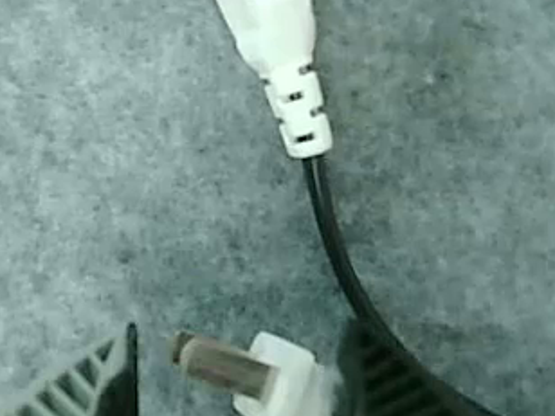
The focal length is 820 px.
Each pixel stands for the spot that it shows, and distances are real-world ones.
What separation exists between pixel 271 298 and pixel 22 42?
0.056 m

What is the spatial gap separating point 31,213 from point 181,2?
4.0cm

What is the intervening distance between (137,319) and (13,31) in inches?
1.92

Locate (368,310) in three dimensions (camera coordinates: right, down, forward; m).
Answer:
(0.015, 0.017, 0.134)

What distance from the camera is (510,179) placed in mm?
137

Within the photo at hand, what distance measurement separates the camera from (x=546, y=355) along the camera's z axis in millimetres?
143

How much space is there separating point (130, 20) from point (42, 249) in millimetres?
38

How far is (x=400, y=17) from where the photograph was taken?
0.131 meters

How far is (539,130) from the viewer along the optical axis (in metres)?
0.137

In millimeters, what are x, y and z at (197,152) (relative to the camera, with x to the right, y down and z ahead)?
(-13, -9, 128)

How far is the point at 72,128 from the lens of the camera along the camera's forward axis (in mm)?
124

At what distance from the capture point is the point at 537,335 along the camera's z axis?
5.59 inches

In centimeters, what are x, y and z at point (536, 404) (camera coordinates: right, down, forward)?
(4.4, 3.4, 14.4)

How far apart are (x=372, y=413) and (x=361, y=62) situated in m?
0.056

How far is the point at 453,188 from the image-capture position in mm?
136

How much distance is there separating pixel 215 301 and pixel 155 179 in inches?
0.87

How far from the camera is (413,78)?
0.133 metres

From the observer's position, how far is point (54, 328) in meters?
0.128
